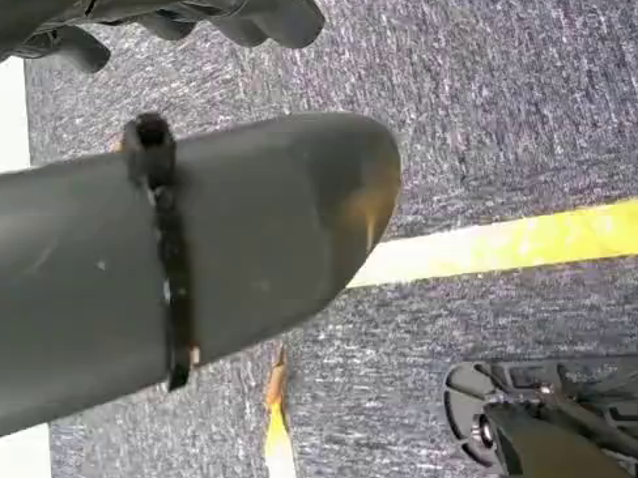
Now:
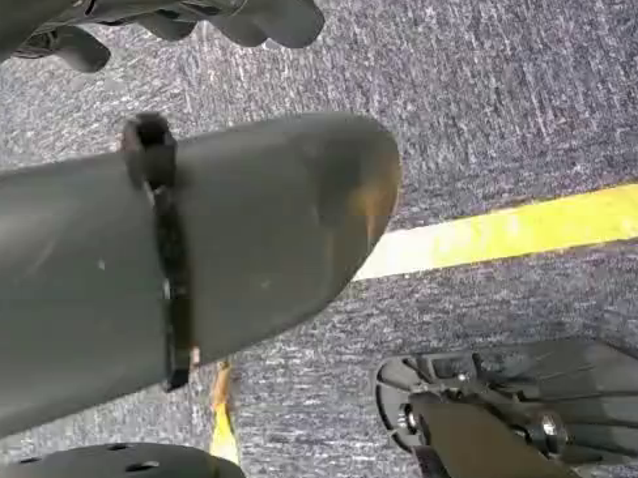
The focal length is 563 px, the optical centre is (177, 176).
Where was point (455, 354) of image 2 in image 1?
[536, 362]
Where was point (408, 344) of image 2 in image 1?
[481, 348]
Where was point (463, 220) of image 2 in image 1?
[547, 216]
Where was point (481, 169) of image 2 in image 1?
[569, 160]
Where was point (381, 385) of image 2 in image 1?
[450, 391]
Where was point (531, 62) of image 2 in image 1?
[632, 40]
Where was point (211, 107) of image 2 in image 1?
[265, 93]
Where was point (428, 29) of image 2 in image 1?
[508, 6]
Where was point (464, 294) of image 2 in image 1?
[547, 297]
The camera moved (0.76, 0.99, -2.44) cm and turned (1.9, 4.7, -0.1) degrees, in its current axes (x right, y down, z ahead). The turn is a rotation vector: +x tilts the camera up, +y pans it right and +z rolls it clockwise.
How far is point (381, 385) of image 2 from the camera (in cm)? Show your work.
In image 1: (450, 391)
Lens distortion: small
With the camera's turn undone = (450, 391) rotated by (-1.9, -4.7, 0.1) degrees = (398, 405)
Disparity in y = 405 - 385 = 20 px
Pixels from centre = 405 - 176 = 229 px
Depth = (focal length * move down - pixels from centre * move ahead) / disparity = (563 * 0.99 - 229 * (-2.44)) / 20 = (557.37 - (-558.76)) / 20 = 1116.13 / 20 = 55.8 cm
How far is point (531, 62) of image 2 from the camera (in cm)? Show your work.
In image 1: (632, 40)
Lens distortion: too large to triangulate
Estimated depth ~ 49.4 cm
